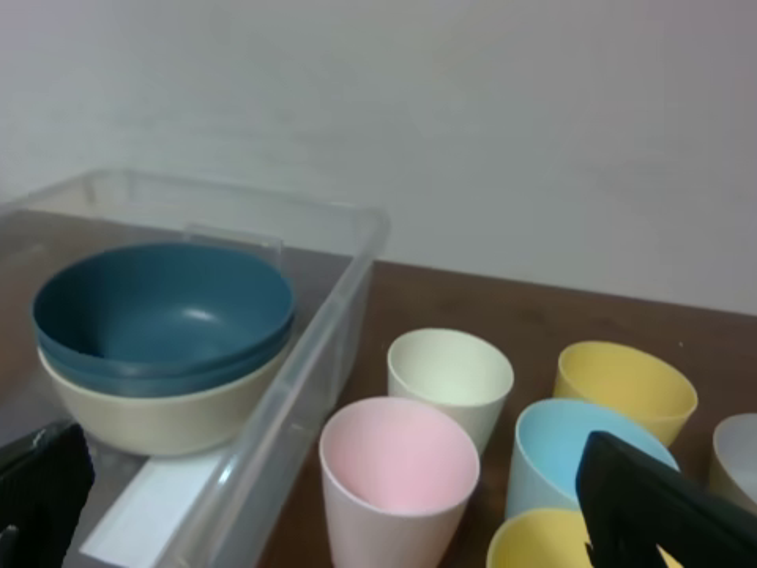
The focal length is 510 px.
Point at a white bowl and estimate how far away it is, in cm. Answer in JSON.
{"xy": [171, 425], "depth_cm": 29.9}
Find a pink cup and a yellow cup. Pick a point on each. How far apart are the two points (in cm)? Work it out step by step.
Pink cup: pixel (399, 455), depth ≈ 28.9 cm
Yellow cup: pixel (609, 376), depth ≈ 34.6 cm
Difference across the image ≈ 15.5 cm
Depth difference = 34.6 - 28.9 = 5.7 cm
Distance = sqrt(difference across the image^2 + depth difference^2) = sqrt(15.5^2 + 5.7^2) = 16.5 cm
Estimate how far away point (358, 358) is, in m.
0.463
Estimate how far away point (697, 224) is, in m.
0.541
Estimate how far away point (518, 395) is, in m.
0.422
